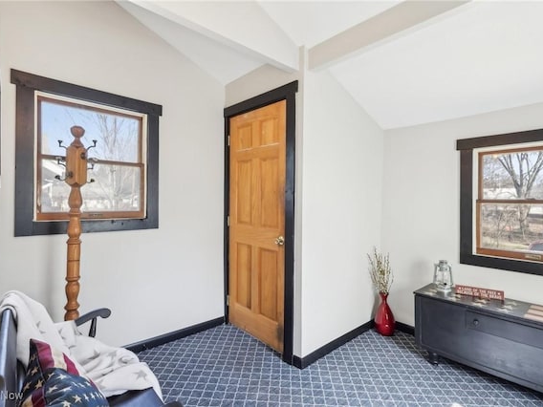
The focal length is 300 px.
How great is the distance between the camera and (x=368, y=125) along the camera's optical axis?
9.95 feet

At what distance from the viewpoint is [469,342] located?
223cm

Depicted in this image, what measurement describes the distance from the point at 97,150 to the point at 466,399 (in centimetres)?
321

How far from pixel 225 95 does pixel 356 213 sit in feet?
5.88

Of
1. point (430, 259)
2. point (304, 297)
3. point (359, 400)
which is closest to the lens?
point (359, 400)

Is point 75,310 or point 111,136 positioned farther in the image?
point 111,136

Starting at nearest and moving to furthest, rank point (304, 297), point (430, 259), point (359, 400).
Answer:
point (359, 400)
point (304, 297)
point (430, 259)

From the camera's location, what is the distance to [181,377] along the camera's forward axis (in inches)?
89.0

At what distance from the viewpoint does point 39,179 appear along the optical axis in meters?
2.15

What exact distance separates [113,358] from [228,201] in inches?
70.9

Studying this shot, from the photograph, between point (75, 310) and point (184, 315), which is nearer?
point (75, 310)

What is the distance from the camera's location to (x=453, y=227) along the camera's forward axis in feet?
8.93

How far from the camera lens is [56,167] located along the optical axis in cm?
222

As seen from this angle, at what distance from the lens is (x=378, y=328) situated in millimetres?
3015

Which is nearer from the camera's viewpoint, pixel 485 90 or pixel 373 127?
pixel 485 90

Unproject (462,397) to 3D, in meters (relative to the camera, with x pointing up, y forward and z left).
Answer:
(-1.31, 2.04, -1.29)

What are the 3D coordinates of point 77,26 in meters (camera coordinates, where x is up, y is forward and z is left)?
(1.31, 2.29, 1.43)

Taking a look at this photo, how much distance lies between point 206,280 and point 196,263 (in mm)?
226

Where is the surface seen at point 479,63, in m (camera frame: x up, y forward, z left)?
(0.98, 2.11, -1.46)

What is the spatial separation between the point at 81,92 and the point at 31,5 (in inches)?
23.4

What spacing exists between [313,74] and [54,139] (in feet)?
6.47

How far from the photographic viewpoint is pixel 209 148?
3.05m

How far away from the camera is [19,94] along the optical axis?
6.69 ft
